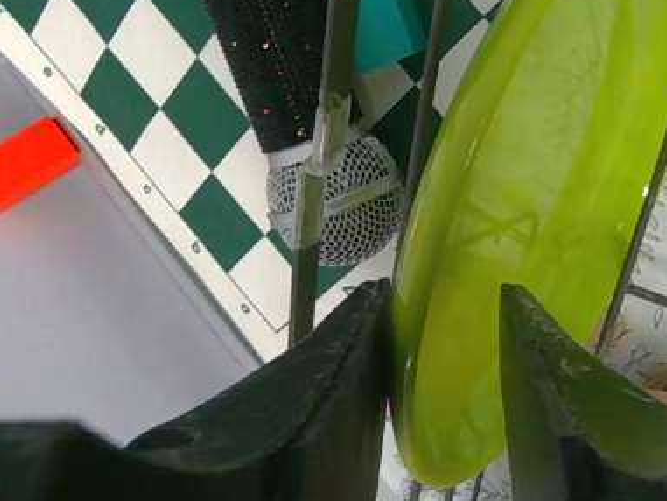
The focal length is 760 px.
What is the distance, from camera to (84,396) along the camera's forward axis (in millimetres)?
409

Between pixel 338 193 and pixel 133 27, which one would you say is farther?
pixel 133 27

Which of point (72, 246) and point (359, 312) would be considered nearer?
point (359, 312)

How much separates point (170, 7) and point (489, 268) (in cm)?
22.7

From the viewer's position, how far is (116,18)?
1.121ft

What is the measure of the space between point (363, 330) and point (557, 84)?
0.207 feet

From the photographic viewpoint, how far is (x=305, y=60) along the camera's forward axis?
0.255 m

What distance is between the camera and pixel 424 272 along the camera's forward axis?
121 mm

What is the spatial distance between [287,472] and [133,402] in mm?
374

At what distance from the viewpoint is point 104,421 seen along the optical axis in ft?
1.343

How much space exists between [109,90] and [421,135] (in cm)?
16.6

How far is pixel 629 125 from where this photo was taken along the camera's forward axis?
0.534 ft

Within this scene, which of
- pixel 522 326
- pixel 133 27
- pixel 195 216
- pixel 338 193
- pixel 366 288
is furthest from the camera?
pixel 195 216

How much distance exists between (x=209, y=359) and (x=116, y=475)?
421 millimetres

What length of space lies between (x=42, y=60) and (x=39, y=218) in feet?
0.319

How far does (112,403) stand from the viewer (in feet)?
1.363

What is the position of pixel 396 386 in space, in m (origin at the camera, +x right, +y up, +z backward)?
(0.011, -0.023, -0.130)

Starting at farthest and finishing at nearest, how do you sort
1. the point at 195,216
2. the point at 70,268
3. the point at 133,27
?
1. the point at 70,268
2. the point at 195,216
3. the point at 133,27

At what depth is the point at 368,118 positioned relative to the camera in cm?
28.5

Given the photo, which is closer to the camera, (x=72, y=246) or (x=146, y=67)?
(x=146, y=67)

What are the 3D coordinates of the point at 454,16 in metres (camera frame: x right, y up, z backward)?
(0.041, 0.080, -0.250)

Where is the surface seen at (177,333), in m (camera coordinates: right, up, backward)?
(-0.087, -0.047, -0.453)

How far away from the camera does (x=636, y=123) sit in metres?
0.164
